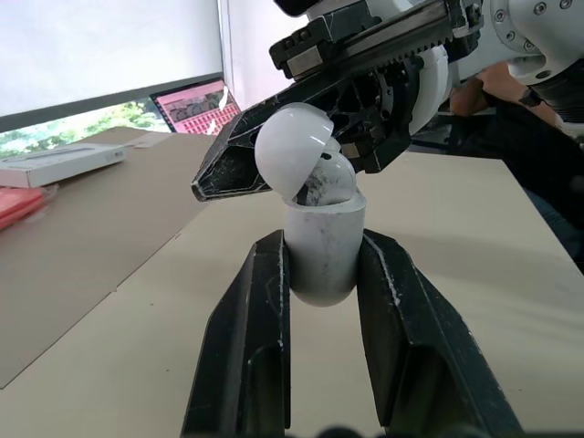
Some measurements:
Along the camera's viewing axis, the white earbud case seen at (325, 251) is 8.0cm out.
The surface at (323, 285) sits 8.4cm from the camera.
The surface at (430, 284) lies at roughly 7.0cm from the camera.
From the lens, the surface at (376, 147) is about 15.0cm away.
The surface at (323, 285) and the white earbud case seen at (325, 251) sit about 0.9cm from each other.
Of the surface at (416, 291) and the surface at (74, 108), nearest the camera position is the surface at (416, 291).
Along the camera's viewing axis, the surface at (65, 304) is 27.5cm out.
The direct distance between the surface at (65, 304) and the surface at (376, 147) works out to 26.3cm.
